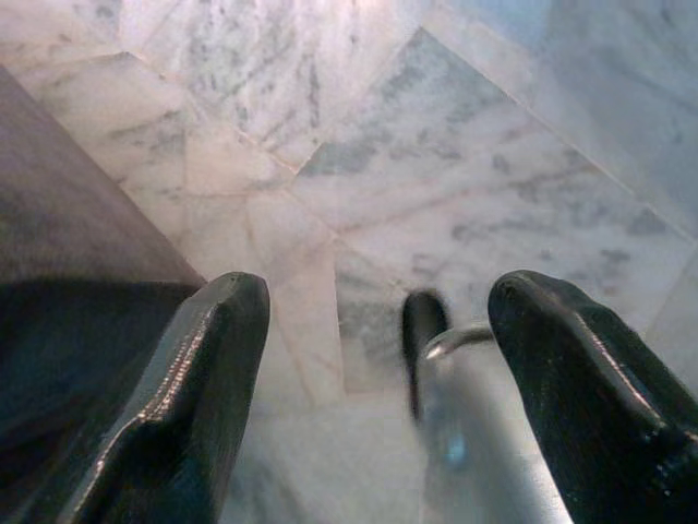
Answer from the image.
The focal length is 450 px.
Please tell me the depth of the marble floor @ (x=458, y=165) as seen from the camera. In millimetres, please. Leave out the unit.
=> 641
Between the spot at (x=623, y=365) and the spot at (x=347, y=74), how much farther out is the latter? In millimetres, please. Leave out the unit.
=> 594
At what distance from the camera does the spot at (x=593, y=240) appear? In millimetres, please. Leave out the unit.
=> 627
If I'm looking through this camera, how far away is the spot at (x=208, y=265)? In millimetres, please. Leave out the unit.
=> 675
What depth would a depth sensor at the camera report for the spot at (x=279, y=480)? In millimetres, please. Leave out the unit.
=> 660
